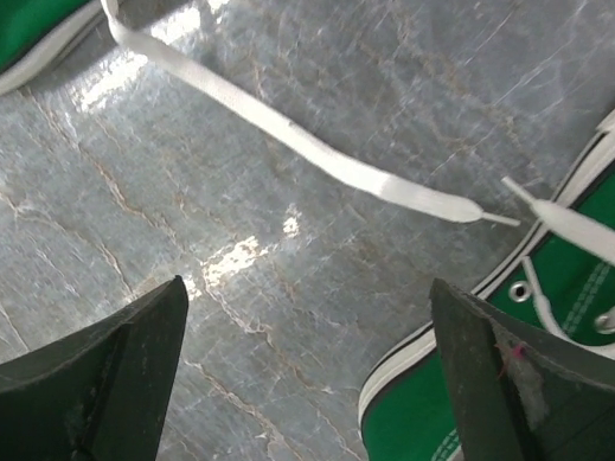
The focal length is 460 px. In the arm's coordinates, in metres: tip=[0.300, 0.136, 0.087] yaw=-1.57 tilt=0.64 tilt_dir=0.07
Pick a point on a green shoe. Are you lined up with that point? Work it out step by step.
Green shoe: at (602, 303)
Going straight down, the gripper lands at: (318, 237)
Gap right in the image ≈ 0.104 m
Gap up in the image ≈ -0.010 m
Image right, in the arm's axes = (cos(yaw), sin(yaw)) = (cos(-1.57), sin(-1.57)) = (0.001, -1.000)
Image up, in the arm's axes = (-sin(yaw), cos(yaw)) = (1.000, 0.001)
Move = gap right × image right + gap up × image up = 0.104 × (0.001, -1.000) + (-0.010) × (1.000, 0.001) = (-0.010, -0.104) m
Target = tip + move = (0.300, 0.136) + (-0.010, -0.104) = (0.290, 0.032) m
Length of the move = √((-0.010)² + (-0.104)²) = 0.104 m
Lined up (within 0.02 m)? 0.104 ≥ 0.02, so no
